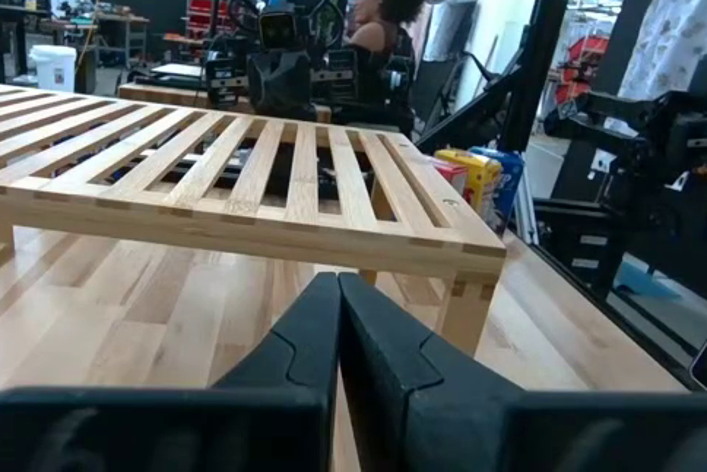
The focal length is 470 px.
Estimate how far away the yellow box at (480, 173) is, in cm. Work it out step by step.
Actual span ≈ 4.8 cm
Opposite edges: (466, 184), (497, 162)
Span in the image = √((497 − 466)² + (184 − 162)²) = 38 px
Depth = focal length × actual span / span in the image = 470 × 4.8 / 38 = 59.4 cm
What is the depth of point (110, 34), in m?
4.77
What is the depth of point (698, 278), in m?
2.62
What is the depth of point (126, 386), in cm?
33.2
